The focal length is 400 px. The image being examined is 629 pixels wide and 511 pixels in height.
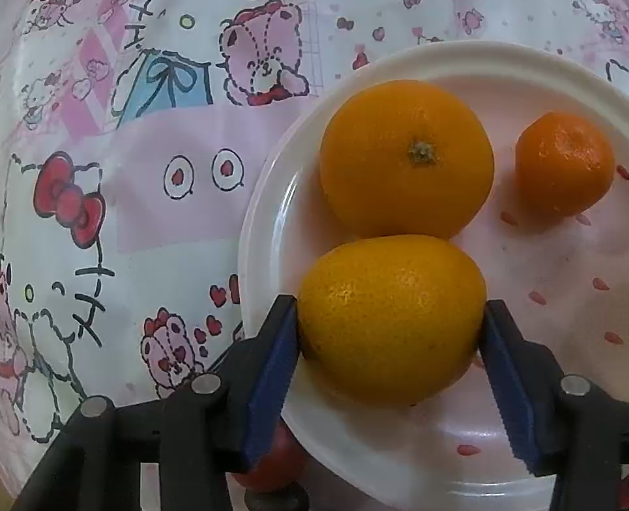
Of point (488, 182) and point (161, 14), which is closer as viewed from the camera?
point (488, 182)

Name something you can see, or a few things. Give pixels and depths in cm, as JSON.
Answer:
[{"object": "white plate", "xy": [399, 466], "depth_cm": 12.6}, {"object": "yellow-orange fruit", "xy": [392, 318], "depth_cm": 9.9}, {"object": "patterned cloth", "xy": [191, 48], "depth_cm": 17.6}, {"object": "small mandarin", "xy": [562, 164], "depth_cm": 12.6}]

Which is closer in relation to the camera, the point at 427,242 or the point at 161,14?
the point at 427,242

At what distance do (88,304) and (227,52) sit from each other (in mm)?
133

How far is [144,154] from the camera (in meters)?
0.166

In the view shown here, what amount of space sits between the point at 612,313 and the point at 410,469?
107mm

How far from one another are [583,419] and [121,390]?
0.163 meters

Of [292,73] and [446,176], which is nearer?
[446,176]

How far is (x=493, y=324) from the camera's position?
0.098 metres

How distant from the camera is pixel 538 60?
146mm

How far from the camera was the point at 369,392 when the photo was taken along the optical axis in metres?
0.106

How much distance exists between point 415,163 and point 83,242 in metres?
0.144

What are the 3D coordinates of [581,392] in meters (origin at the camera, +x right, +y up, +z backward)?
(0.052, -0.030, -0.065)

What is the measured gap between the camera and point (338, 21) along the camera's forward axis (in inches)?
6.76

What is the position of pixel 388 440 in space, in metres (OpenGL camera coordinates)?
(0.024, -0.068, -0.133)

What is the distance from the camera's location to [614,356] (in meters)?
0.131

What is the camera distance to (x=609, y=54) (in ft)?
0.489

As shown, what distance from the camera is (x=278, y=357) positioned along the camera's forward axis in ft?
0.319
